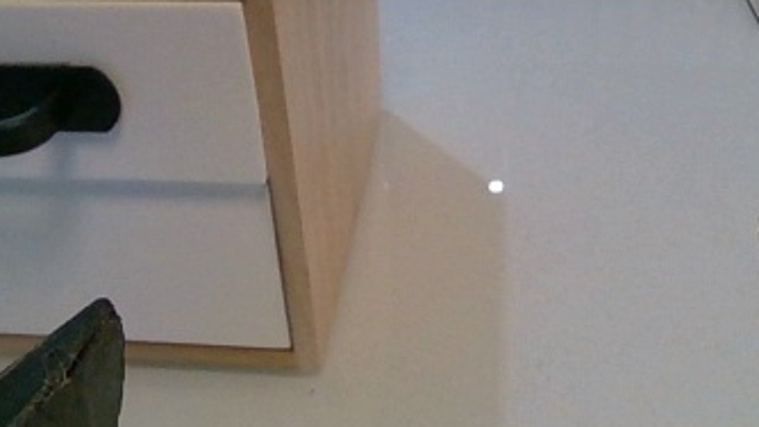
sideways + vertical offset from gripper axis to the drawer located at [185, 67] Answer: 9.9 cm to the left, then 8.0 cm down
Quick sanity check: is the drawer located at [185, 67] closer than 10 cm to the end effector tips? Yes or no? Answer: No
